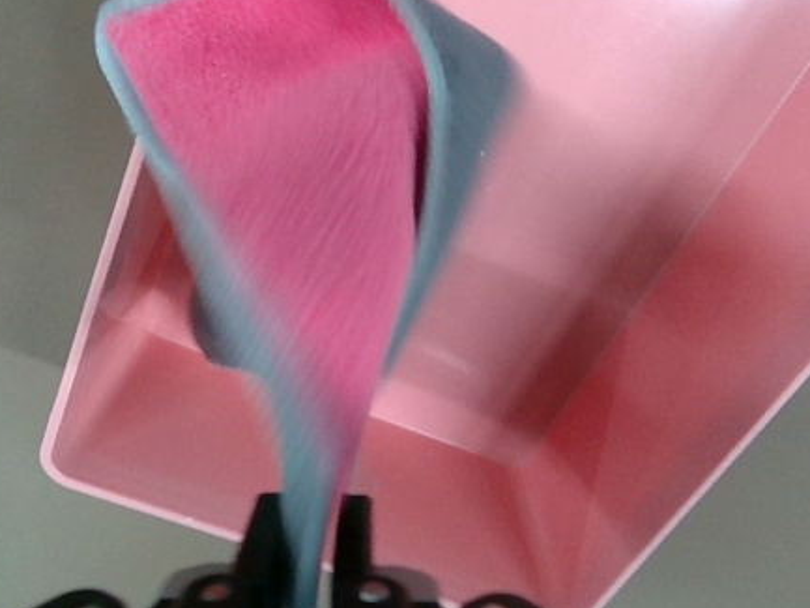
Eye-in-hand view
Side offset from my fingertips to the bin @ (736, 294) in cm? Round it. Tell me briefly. 16 centimeters to the right to line up with the bin @ (736, 294).
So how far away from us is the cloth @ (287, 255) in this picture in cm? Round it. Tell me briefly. Approximately 17 centimeters.
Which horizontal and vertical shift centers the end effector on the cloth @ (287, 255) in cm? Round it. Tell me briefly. Adjust 1 centimeter to the left and 6 centimeters up.
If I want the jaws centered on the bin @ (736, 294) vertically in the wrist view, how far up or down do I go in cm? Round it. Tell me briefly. Jog 4 centimeters up.
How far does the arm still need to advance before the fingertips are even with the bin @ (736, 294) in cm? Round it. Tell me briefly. Estimated 14 centimeters.
